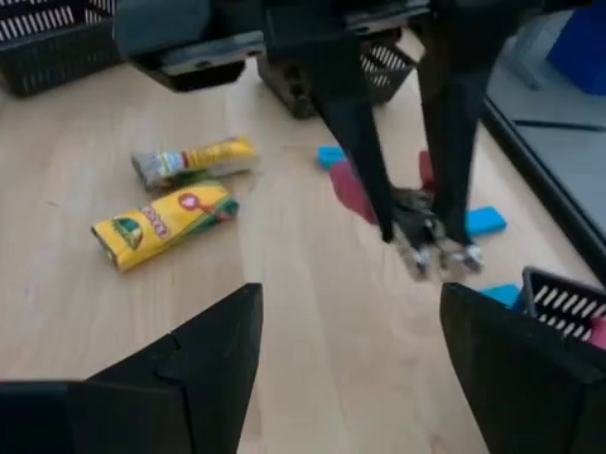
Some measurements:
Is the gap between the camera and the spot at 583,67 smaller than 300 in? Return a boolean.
true
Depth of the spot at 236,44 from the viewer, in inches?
5.7 in
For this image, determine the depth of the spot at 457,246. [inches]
4.9 in
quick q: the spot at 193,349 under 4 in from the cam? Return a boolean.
true
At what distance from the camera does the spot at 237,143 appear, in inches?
13.4 in
